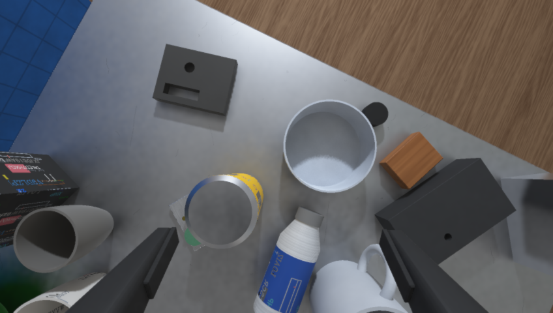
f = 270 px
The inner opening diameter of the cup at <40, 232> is 53 mm.
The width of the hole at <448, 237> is 8 mm.
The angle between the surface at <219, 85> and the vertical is 90°.
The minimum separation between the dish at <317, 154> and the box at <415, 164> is 22 mm.
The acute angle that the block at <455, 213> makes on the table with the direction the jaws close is 34°.
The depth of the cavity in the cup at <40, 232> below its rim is 70 mm.
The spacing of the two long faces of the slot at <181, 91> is 13 mm.
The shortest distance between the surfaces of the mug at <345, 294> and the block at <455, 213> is 25 mm.
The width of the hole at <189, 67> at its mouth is 12 mm.
